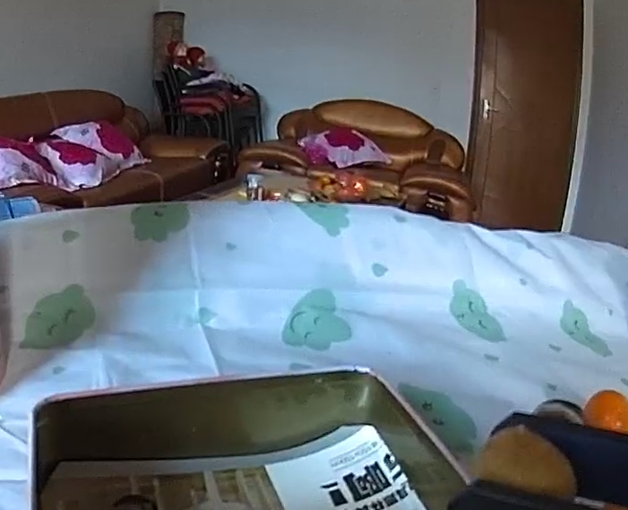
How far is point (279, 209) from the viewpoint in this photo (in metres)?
0.441

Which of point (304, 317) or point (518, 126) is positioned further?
point (518, 126)

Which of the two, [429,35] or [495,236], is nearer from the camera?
[495,236]

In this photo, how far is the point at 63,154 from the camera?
8.153ft

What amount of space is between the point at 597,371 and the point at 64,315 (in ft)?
1.327

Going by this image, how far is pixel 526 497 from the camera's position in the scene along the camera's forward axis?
99 millimetres

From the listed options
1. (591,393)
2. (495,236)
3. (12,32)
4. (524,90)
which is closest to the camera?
(591,393)

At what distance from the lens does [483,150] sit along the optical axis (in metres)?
4.241

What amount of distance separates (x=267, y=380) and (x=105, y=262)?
19.5 cm

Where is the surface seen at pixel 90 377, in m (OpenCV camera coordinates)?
(-0.122, 0.066, 0.278)

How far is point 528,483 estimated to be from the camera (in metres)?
0.109

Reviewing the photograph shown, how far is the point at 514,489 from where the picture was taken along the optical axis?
0.103 meters

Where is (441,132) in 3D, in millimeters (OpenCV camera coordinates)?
(959, -920, 3903)

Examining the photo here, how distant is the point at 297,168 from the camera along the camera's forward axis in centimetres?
349.5

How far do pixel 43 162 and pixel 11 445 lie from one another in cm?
240.4

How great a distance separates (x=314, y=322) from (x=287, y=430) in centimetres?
14.6

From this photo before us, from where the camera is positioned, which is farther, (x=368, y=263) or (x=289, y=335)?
(x=368, y=263)

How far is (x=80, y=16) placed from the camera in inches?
133.26

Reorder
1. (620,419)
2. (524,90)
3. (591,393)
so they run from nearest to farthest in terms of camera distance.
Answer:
1. (620,419)
2. (591,393)
3. (524,90)

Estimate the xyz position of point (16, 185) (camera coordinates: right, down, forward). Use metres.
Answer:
(-1.200, -0.343, 2.048)

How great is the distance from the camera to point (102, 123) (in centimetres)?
310.8

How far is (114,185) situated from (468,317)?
242.3cm

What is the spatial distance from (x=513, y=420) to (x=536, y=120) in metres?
4.501
